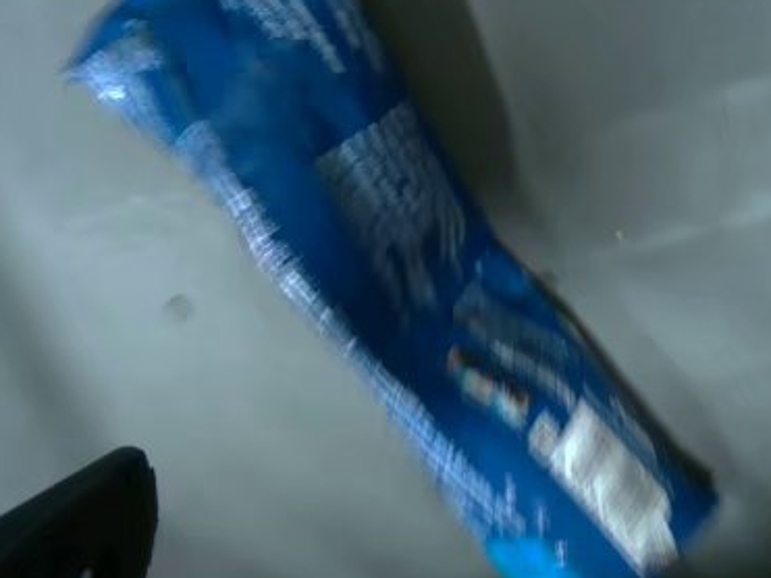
1. How far must you still advance to be level with the blue packet located at [233, 57]?
2.1 inches
2. left or right of the jaws: the blue packet located at [233, 57]
left
3. In the wrist cam view, is the blue packet located at [233, 57] up or down from where the gripper points, and by how much?
up 2.0 inches
